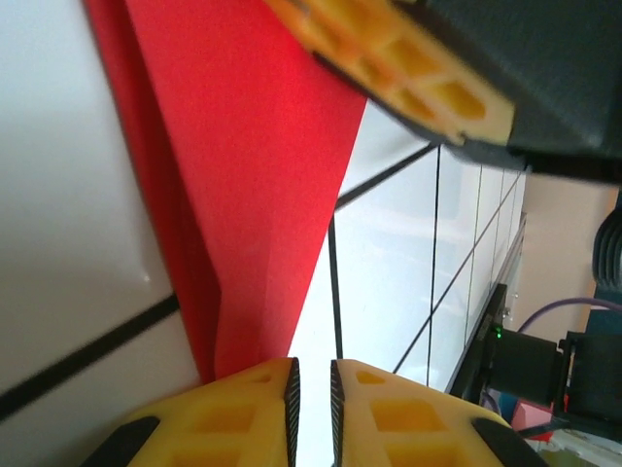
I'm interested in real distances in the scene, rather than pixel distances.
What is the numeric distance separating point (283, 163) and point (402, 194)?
0.081m

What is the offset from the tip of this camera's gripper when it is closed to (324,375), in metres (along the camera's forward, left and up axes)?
(0.033, -0.003, -0.012)

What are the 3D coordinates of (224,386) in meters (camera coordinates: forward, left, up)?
(0.075, 0.017, -0.030)

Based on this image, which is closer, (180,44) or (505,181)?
(180,44)

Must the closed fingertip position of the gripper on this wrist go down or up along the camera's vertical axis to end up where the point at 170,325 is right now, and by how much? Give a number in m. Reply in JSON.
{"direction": "up", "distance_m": 0.017}

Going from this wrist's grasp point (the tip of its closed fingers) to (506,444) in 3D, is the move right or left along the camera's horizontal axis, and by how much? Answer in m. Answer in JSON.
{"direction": "right", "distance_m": 0.028}

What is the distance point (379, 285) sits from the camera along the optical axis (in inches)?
6.02

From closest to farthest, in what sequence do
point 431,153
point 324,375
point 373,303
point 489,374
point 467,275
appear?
point 324,375, point 373,303, point 431,153, point 467,275, point 489,374

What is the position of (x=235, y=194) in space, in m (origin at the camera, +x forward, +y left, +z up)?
(0.078, 0.015, 0.008)

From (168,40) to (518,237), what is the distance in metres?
0.596

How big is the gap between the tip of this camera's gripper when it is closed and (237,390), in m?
0.026

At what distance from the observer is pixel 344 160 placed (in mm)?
110

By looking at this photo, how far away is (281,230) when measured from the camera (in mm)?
93

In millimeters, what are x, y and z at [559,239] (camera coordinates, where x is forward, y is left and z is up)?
(596, -391, -6)

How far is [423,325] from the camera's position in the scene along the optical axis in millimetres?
215

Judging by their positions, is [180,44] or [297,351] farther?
[297,351]

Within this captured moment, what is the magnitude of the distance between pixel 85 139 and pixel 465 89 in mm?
57

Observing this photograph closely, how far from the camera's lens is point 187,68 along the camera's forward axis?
64 millimetres

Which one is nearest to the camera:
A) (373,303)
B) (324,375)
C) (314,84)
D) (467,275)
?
(314,84)

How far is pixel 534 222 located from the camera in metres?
0.604

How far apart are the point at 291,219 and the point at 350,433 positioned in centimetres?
5.1

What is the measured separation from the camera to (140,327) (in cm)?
6.7

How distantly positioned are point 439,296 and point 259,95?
193 mm

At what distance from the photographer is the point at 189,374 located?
0.255ft

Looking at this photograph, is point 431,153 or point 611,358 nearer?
point 431,153

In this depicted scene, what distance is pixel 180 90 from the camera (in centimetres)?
6.4
